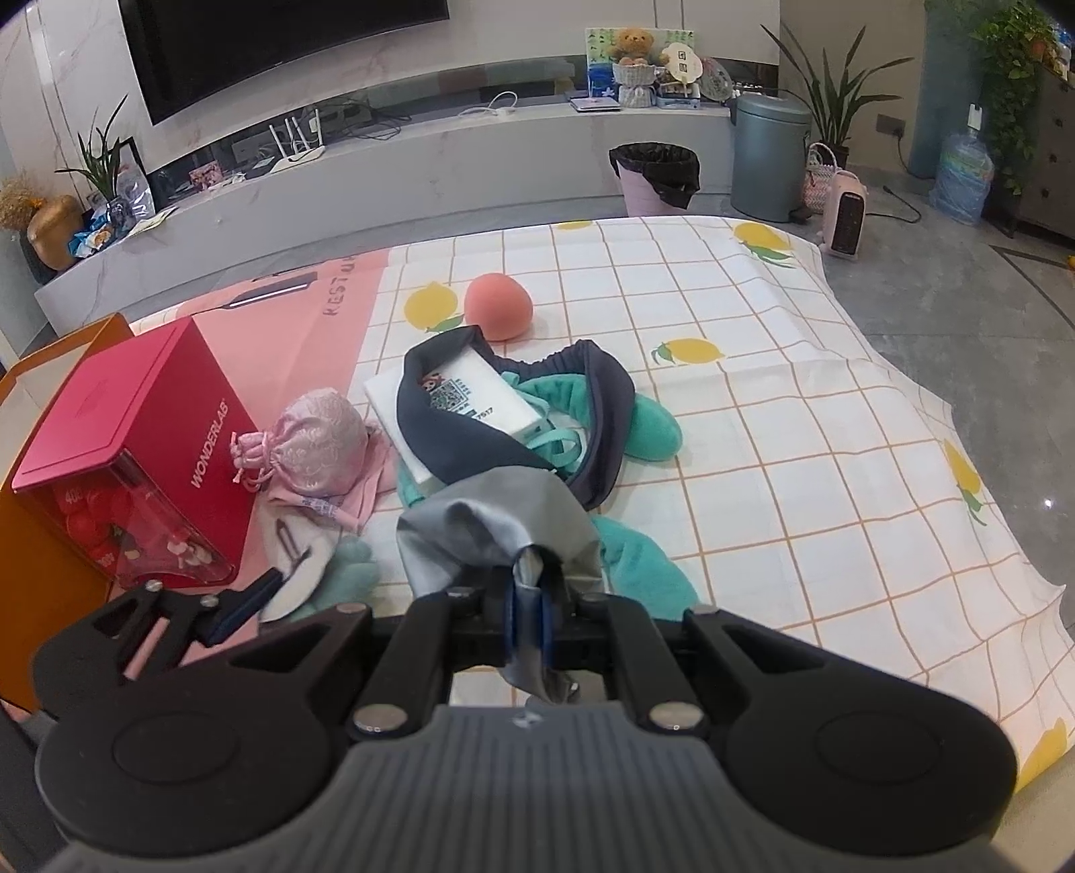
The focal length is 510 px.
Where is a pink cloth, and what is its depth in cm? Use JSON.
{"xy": [319, 458], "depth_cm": 26.6}
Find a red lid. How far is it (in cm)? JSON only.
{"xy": [102, 410], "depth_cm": 19.9}
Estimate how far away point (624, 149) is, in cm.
121.0
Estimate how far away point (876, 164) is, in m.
1.58
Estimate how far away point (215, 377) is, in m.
0.27
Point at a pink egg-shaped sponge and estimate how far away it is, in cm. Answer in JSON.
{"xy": [498, 304], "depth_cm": 35.2}
